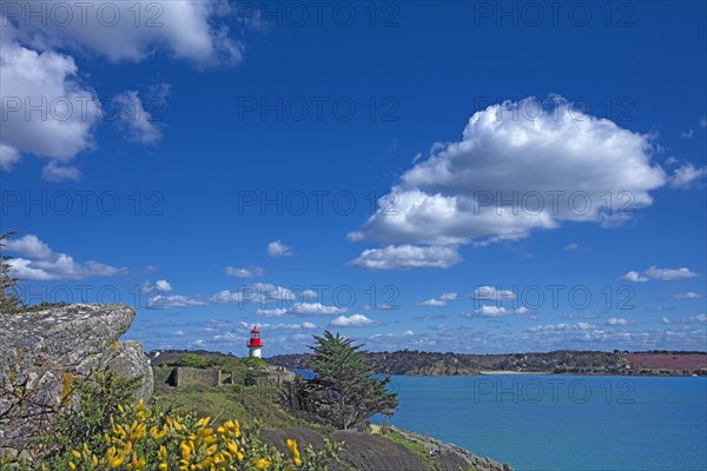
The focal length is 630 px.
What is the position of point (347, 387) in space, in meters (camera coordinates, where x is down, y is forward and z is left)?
(7.71, 32.06, 0.33)

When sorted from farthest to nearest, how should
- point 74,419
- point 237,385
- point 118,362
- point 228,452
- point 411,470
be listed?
1. point 237,385
2. point 411,470
3. point 118,362
4. point 74,419
5. point 228,452

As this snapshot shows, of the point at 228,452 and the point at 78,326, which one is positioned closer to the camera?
the point at 228,452

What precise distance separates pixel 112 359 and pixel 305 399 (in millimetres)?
24748

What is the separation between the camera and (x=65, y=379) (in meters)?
5.27

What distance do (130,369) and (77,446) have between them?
553 centimetres

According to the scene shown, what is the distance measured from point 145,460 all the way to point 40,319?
5.68m

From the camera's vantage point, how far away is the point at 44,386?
7852mm

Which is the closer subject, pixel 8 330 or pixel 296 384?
pixel 8 330

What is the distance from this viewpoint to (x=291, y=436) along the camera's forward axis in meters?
15.5

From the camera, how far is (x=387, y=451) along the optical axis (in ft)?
67.6

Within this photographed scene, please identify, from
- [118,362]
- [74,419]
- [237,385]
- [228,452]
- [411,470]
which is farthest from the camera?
[237,385]

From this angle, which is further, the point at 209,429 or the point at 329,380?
the point at 329,380

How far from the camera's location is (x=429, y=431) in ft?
204

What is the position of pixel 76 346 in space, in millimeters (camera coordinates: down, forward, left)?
(1537, 8758, 3831)

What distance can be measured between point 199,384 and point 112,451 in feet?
97.7

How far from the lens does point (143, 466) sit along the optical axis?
12.6 ft

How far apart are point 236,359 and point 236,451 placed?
3941cm

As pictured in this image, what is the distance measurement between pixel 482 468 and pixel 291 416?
9.25 m

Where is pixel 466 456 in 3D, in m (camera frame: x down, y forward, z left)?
(10.59, 30.41, -5.39)

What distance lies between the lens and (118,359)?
32.4 feet

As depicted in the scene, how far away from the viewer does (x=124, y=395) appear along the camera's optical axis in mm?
5168

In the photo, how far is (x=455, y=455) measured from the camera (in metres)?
28.2
